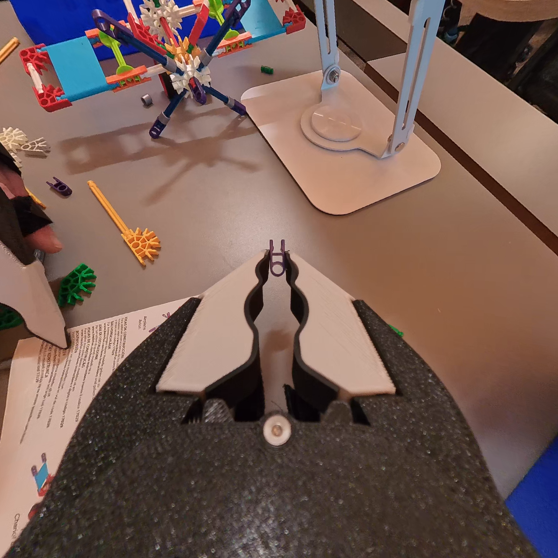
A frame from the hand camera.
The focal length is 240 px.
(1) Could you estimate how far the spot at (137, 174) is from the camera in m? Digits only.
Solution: 0.251
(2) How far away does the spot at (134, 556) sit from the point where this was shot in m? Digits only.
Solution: 0.037
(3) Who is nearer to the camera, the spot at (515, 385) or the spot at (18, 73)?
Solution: spot at (515, 385)
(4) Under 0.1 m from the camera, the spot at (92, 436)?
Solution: Yes.
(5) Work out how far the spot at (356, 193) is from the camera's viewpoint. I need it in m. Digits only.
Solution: 0.248
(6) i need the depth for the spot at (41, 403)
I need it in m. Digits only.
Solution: 0.155
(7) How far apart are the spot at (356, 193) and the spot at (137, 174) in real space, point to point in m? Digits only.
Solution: 0.231
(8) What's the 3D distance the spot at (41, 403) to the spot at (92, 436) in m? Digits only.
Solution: 0.157
